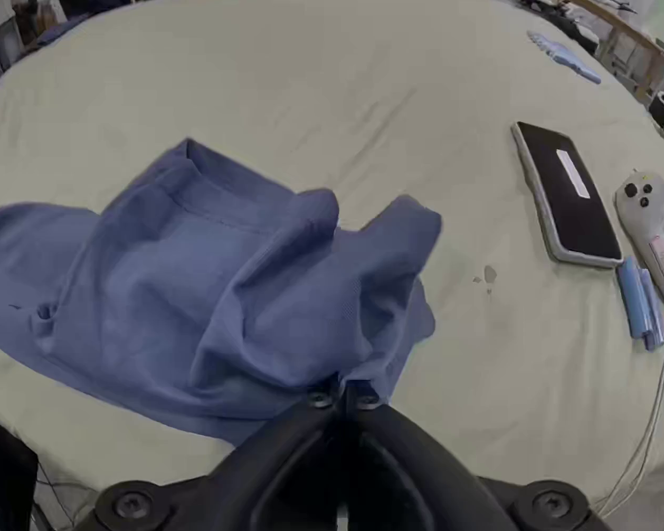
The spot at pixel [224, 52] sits 328 millimeters from the camera.
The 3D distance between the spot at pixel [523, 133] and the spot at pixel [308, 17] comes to 405 millimeters.
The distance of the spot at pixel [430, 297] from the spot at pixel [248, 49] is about 388 millimeters.
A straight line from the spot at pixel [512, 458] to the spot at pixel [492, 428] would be 27 millimeters long.
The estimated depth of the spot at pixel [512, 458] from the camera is 138 millimeters.
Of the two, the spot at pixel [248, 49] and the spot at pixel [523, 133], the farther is the spot at pixel [248, 49].
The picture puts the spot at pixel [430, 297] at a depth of 182 millimeters.
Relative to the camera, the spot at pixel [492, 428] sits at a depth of 147 millimeters.
